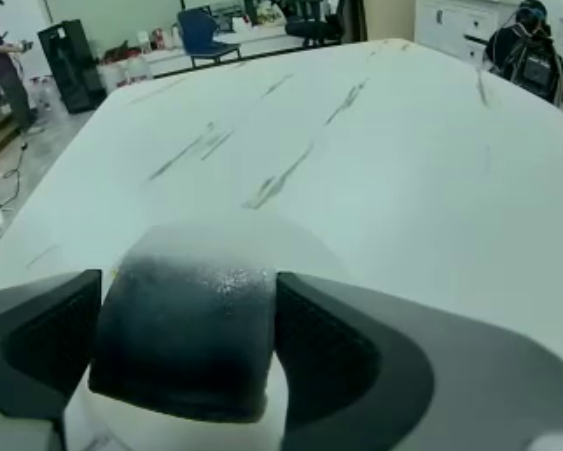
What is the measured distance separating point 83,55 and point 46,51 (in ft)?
1.430

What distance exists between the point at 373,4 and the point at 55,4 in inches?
156.03

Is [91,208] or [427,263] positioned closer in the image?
[427,263]

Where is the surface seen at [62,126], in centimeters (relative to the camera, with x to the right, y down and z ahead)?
(-236.1, -97.8, 207.3)

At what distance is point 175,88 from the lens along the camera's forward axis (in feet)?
1.386

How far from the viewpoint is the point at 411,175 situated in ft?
0.794

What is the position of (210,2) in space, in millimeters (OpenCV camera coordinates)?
(-702, -2695, 2408)

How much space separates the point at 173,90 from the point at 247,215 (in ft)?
1.181

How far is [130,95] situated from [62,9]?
11.817 feet

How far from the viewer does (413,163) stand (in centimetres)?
25.4

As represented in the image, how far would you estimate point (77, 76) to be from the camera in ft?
6.450

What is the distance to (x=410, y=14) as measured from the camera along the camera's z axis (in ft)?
8.048

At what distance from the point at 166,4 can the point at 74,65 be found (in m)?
1.424

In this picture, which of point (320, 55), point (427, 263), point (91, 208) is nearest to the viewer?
point (427, 263)

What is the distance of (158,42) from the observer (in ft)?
8.304

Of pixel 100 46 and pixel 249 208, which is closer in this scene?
pixel 249 208

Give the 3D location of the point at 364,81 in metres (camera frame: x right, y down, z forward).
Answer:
(0.144, -0.217, 0.391)

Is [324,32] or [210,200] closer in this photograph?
[210,200]

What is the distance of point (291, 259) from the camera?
0.616 ft

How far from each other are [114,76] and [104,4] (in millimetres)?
1055

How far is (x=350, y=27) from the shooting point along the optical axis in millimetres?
2600

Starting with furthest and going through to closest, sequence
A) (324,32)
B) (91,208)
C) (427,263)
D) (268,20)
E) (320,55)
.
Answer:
(268,20) → (324,32) → (320,55) → (91,208) → (427,263)

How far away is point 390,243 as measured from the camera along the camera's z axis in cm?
19.7
